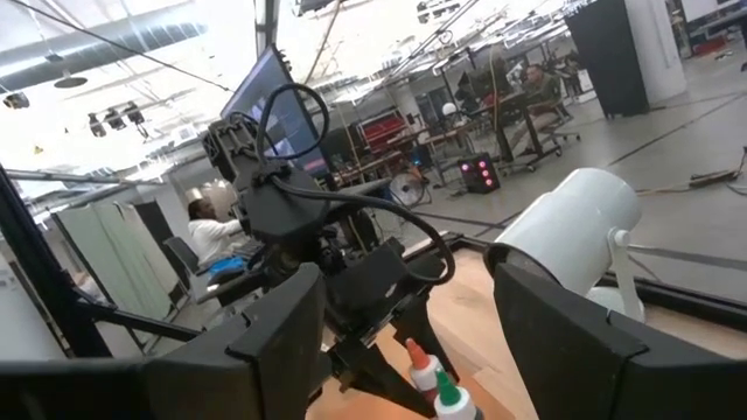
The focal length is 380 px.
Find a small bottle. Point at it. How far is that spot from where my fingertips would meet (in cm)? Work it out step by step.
Where the fingertips would meet: pixel (411, 277), depth ≈ 10.9 cm
Small bottle: pixel (426, 363), depth ≈ 30.9 cm
Ahead = object depth − fingertip depth = 30.9 − 10.9 = 20.0 cm
Right of the fingertips ≈ 3.2 cm
Down from the fingertips ≈ 10.5 cm
Straight-line distance = √(ahead² + right² + down²) = √(20.0² + 3.2² + 10.5²) = 22.8 cm
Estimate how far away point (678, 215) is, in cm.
231.0
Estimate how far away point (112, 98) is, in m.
4.293
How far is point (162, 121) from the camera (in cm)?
452.5
